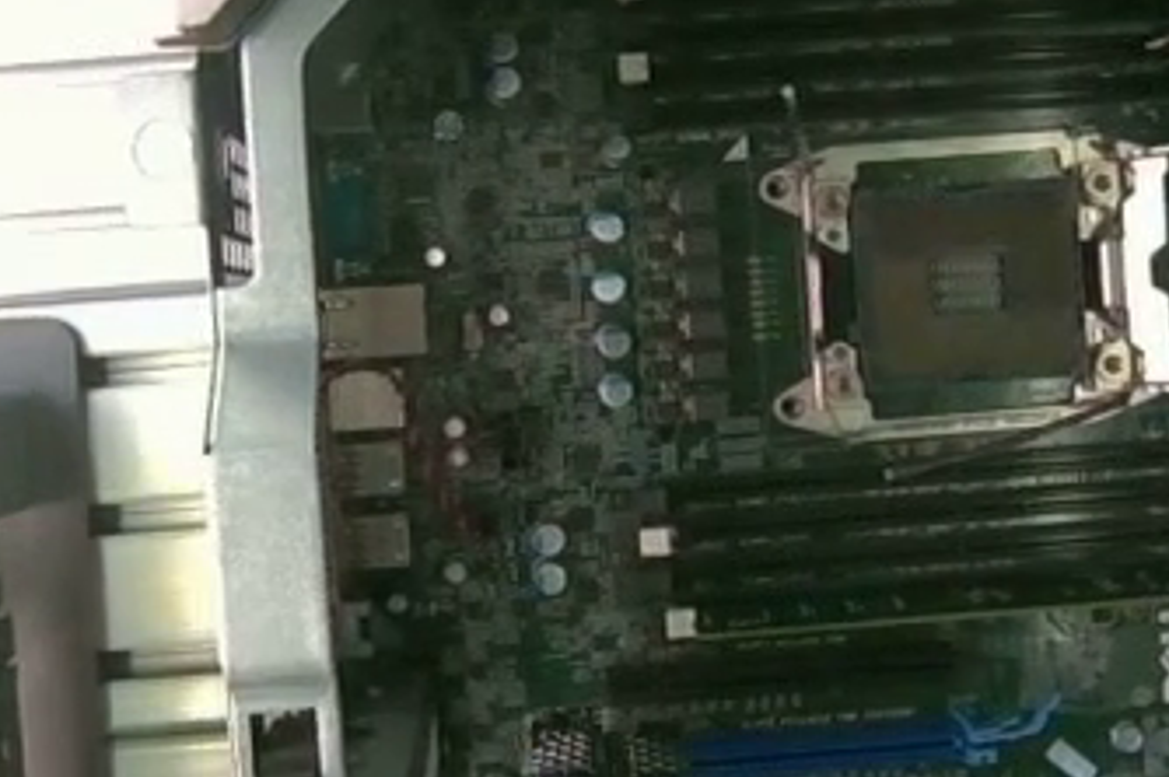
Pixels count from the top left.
For the longest reach from an image edge to the square CPU socket, should the arm enter from the right or left edge?
A. right B. left
B
Compared with the spot now at the image centre, does the square CPU socket slip out of the picture earlier or later when the camera turns left?
A. earlier B. later
A
